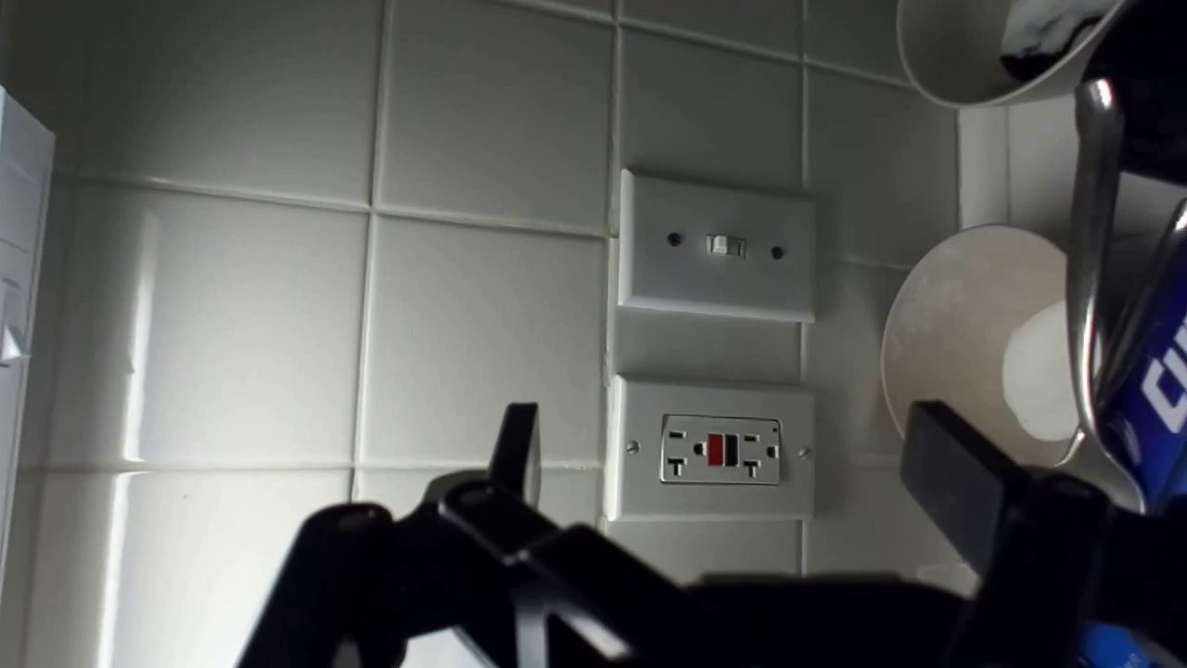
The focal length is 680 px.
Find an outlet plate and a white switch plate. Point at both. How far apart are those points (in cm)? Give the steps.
Outlet plate: pixel (709, 502), depth ≈ 33.7 cm
White switch plate: pixel (649, 270), depth ≈ 33.6 cm
Gap in the image plane ≈ 11.9 cm
Depth gap = 33.7 − 33.6 = 0.1 cm
Distance = √(gap in the image plane² + depth gap²) = √(11.9² + 0.1²) = 11.9 cm
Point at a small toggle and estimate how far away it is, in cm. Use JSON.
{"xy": [726, 245], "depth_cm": 35.2}
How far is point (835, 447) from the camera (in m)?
0.371
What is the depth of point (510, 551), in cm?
9.6
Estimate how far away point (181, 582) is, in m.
0.267
